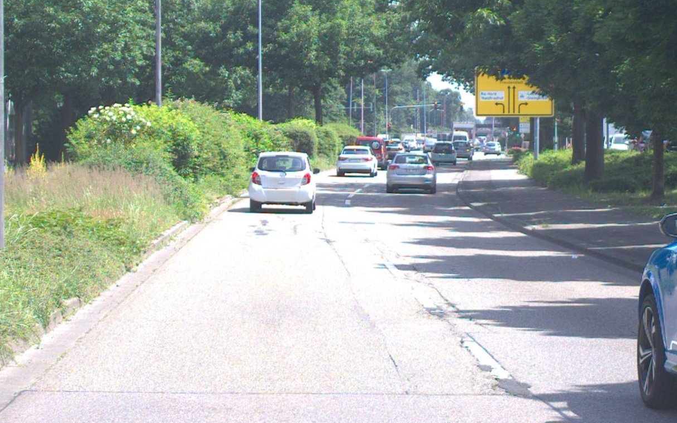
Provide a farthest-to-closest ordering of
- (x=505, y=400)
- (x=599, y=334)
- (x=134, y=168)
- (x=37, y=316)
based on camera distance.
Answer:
(x=134, y=168) → (x=599, y=334) → (x=37, y=316) → (x=505, y=400)

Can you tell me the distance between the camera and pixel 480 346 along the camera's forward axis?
16098 mm

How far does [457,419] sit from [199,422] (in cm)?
161

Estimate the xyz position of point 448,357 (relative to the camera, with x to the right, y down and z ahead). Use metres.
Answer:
(0.87, 1.15, 15.15)

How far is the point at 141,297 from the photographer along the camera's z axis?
2063 centimetres

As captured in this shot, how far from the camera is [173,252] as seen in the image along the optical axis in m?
29.2

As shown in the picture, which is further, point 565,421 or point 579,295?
point 579,295

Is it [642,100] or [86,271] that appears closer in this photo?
[86,271]

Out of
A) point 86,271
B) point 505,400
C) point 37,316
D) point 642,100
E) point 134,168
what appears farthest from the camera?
point 642,100

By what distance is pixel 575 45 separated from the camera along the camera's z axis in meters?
45.6

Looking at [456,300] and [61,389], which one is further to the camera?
[456,300]

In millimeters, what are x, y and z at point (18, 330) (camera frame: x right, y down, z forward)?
(-2398, 885, 14367)

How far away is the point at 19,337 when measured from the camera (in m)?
14.0

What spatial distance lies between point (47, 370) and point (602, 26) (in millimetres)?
30132

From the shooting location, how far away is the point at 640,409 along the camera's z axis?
12.2 meters

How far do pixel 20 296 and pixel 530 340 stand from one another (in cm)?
453

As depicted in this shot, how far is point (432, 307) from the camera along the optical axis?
20329 millimetres

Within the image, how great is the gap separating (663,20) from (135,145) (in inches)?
570

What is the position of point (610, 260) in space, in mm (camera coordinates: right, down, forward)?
(4364, 772, 30793)

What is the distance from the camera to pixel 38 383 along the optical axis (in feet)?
42.5

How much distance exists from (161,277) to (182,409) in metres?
12.2

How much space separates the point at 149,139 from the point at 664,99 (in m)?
11.6

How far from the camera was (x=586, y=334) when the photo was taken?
17664 mm
